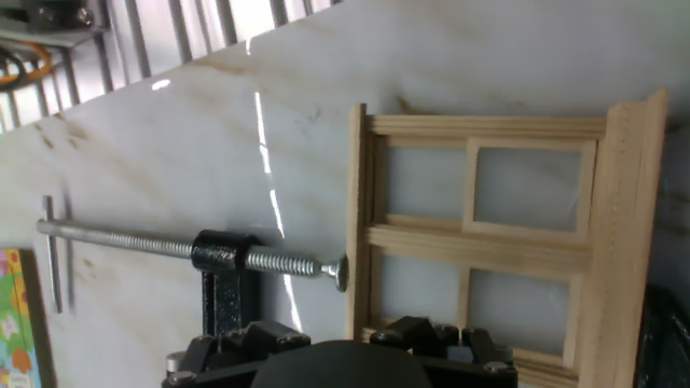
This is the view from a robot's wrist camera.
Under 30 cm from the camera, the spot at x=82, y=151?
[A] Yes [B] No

[B]

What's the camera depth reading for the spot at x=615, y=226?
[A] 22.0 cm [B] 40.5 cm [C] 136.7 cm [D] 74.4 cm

[A]

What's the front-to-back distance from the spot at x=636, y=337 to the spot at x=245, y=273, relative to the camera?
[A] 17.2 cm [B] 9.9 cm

[B]

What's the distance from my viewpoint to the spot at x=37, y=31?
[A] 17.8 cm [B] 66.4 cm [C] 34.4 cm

[C]

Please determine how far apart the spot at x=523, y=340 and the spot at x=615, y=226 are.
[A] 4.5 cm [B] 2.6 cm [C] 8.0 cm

[C]

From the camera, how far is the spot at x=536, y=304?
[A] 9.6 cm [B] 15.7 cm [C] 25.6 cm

[C]

